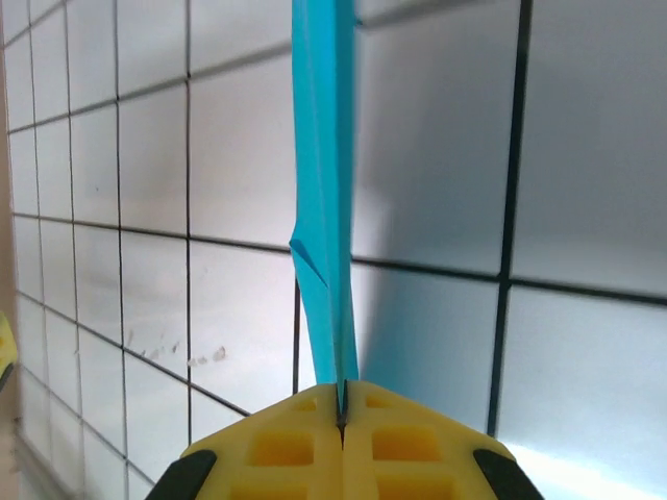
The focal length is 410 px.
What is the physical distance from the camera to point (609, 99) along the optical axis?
0.400ft

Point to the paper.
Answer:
[325,156]

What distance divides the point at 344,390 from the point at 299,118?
15.0 centimetres

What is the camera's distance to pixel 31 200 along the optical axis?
0.468 metres

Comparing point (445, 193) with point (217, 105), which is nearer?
point (445, 193)

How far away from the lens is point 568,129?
0.129m

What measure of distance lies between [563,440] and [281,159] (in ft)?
0.550

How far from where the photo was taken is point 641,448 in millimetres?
123

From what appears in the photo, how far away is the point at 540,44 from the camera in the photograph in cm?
13.2

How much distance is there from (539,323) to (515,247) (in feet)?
0.088

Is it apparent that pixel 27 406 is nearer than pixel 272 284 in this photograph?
No

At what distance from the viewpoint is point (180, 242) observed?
0.899 feet

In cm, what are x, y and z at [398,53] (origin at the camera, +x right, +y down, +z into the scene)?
(2.6, -8.1, 16.4)

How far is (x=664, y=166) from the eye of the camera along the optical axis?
0.115 meters

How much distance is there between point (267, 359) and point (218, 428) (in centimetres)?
7.3

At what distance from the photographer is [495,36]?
0.140m

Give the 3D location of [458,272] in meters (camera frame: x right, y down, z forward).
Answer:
(0.047, 0.007, 0.155)

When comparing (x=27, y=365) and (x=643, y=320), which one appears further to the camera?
(x=27, y=365)
